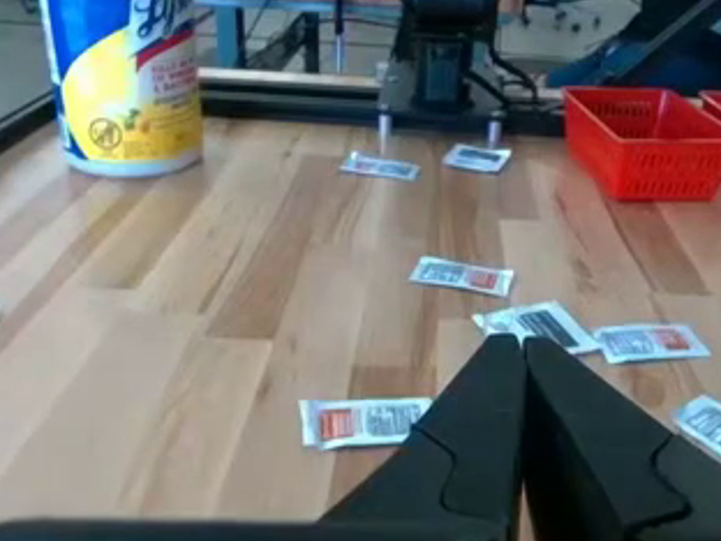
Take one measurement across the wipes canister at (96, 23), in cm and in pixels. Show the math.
Actual size ≈ 10.3 cm
Edges: (44, 28), (192, 16)
Size in pixels = √((192 - 44)² + (28 - 16)²) = 148 px
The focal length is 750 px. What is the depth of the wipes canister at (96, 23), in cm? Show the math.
Distance from the camera = focal length × actual size / size in pixels = 750 × 10.3 / 148 = 52.2 cm
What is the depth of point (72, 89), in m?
0.555
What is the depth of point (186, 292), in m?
0.444
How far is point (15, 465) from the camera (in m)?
0.313
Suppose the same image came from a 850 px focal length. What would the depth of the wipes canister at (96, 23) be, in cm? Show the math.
Distance from the camera = focal length × actual size / size in pixels = 850 × 10.3 / 148 = 59.2 cm
